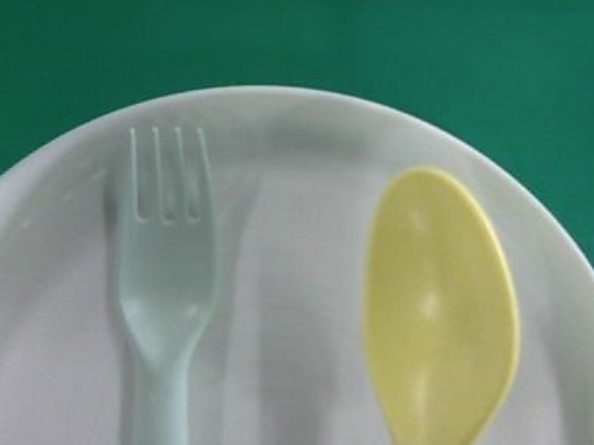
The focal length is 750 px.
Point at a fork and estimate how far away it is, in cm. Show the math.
Location: (165, 262)
Opposite edges: (120, 315), (211, 315)
Size in pixels = 211 - 120 = 91 px
Actual size ~ 2.2 cm
Depth = focal length * actual size / size in pixels = 750 * 2.2 / 91 = 18.1 cm
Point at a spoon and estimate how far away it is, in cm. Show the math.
Location: (442, 322)
Opposite edges: (364, 336), (518, 336)
Size in pixels = 518 - 364 = 154 px
Actual size ~ 3.2 cm
Depth = focal length * actual size / size in pixels = 750 * 3.2 / 154 = 15.6 cm
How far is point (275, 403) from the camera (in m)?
0.184
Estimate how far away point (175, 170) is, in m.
0.182
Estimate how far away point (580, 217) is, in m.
0.196
